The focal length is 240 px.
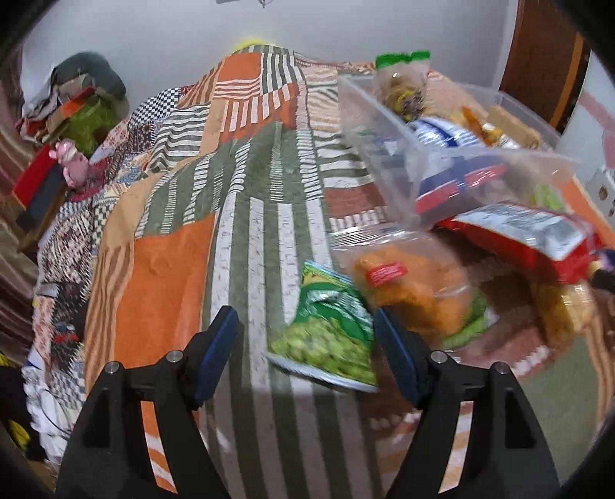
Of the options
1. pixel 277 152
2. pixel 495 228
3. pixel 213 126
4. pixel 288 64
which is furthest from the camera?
pixel 288 64

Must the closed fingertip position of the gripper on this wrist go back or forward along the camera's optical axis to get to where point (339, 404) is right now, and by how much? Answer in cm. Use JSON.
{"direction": "back", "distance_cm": 1.8}

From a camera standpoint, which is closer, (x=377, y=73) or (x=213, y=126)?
(x=377, y=73)

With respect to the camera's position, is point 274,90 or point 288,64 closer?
point 274,90

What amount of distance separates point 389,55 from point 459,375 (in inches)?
8.60

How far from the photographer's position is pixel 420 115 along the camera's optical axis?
176mm

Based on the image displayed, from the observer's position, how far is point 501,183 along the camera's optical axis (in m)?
0.12

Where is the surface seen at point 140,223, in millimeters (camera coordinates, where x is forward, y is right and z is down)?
(214, -187, -27)

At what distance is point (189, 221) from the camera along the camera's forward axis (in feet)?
0.66

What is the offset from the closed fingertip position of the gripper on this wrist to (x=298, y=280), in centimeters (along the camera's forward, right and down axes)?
(2.8, -0.7, -1.4)

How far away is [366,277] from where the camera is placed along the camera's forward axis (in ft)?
0.40

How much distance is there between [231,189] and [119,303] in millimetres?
156

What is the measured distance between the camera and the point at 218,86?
0.45m

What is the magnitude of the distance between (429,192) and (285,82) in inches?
18.59

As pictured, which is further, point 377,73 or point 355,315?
point 377,73

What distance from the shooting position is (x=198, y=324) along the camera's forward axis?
0.14 m

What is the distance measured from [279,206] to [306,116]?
18.5 cm

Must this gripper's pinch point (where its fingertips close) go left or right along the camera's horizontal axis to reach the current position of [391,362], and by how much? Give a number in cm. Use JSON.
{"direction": "right", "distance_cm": 3.5}

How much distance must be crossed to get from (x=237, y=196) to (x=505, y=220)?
0.605 ft

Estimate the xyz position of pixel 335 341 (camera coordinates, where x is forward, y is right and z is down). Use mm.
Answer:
(118, 14, 49)

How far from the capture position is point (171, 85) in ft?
3.36

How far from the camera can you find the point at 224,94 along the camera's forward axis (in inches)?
17.15

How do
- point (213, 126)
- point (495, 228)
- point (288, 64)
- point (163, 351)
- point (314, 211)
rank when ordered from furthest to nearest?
point (288, 64) → point (213, 126) → point (314, 211) → point (163, 351) → point (495, 228)

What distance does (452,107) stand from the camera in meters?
0.22

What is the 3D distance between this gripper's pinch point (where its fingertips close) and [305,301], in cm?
0.7

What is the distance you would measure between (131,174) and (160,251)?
463 mm

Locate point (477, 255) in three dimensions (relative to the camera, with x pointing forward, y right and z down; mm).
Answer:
(134, 118, 5)
